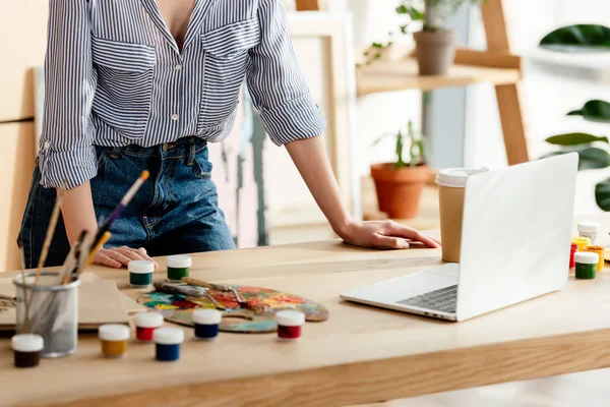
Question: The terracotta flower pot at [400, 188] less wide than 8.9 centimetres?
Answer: Nope

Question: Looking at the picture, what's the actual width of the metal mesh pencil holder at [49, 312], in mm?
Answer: roughly 78 millimetres

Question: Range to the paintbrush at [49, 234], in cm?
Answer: About 169 centimetres.

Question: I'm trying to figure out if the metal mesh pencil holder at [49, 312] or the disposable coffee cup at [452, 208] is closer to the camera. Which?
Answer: The metal mesh pencil holder is the nearer one.

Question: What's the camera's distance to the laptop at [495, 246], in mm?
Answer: Around 1906 millimetres.

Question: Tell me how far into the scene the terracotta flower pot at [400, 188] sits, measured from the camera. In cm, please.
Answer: Close to 388 centimetres.

